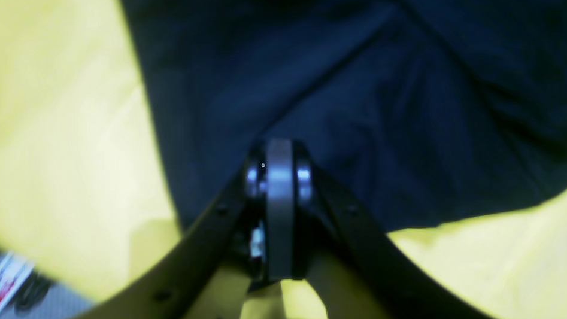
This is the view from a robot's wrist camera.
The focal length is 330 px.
By my estimate, point [281, 61] is 17.6 cm from the camera.
The estimated depth of point [501, 229] from the camera is 23.1 cm.
Comparing point [411, 86] with point [242, 61], the object at greater depth is point [411, 86].
